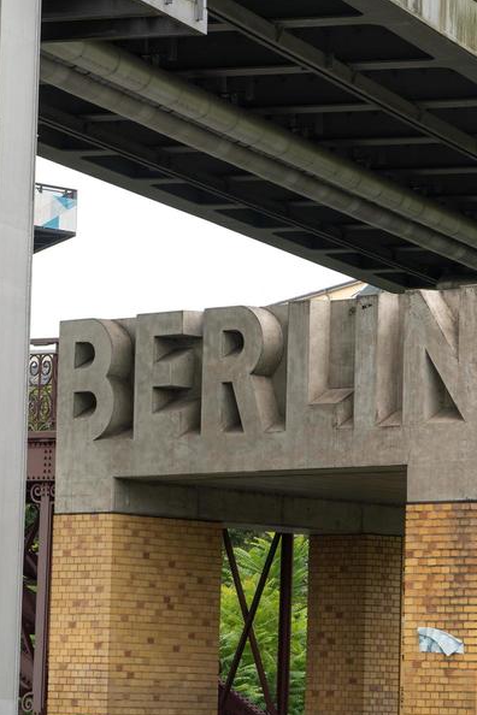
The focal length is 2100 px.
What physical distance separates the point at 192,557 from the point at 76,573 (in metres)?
1.59

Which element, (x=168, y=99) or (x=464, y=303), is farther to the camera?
(x=168, y=99)

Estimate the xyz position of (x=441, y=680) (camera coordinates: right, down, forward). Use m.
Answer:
(2.19, 3.49, 22.64)

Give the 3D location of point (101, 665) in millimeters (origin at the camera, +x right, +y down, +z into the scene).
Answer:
(-1644, 3704, 25323)

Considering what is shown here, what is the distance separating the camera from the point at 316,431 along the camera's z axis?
24.3 meters

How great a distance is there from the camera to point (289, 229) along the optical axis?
36594 millimetres

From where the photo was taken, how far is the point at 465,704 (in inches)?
881

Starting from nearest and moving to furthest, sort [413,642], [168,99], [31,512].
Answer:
1. [413,642]
2. [168,99]
3. [31,512]

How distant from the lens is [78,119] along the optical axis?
30288 millimetres

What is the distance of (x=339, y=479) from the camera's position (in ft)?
84.8

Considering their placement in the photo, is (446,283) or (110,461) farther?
(446,283)

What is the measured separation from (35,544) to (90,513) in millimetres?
9769

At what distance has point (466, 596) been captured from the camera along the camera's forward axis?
22658 mm

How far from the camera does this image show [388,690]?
30.3 metres

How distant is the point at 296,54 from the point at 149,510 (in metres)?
5.97

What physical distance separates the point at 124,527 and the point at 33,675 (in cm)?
487

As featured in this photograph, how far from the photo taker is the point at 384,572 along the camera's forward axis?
3067 centimetres

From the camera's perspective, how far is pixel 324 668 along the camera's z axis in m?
30.6

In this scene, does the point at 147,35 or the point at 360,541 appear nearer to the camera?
the point at 147,35

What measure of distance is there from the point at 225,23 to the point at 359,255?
14429 mm

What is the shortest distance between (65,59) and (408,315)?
5333 mm

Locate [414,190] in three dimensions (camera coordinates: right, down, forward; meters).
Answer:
(2.84, -2.69, 33.66)

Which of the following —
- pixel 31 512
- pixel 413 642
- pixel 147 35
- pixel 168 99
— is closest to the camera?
pixel 147 35
